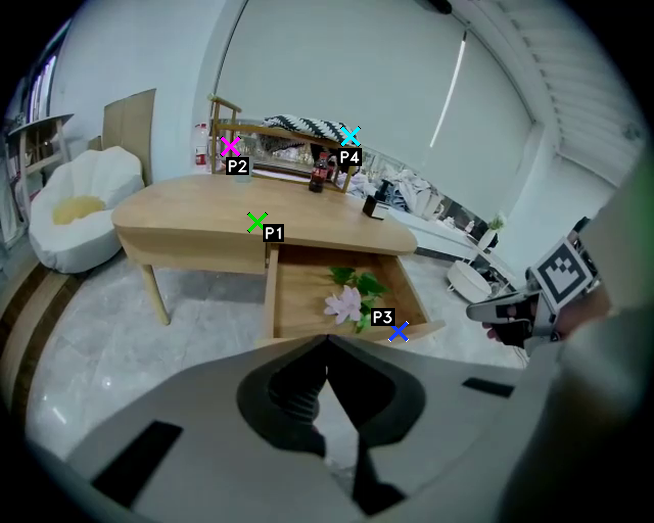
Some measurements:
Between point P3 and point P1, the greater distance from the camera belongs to point P1.
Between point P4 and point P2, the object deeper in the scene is point P2.
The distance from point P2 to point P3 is 45 inches.
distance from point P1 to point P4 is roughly 24 inches
